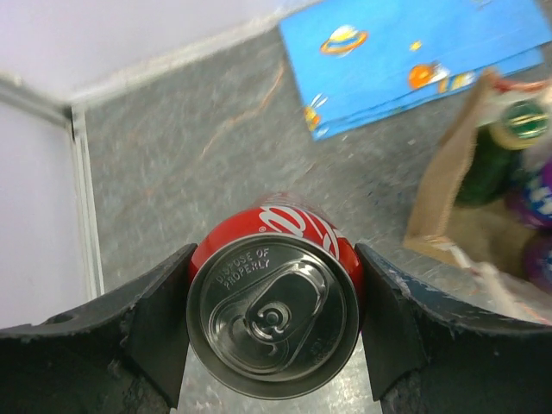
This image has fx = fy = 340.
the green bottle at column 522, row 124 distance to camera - 0.20m
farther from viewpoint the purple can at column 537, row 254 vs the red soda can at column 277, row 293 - the purple can
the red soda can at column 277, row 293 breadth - 0.06m
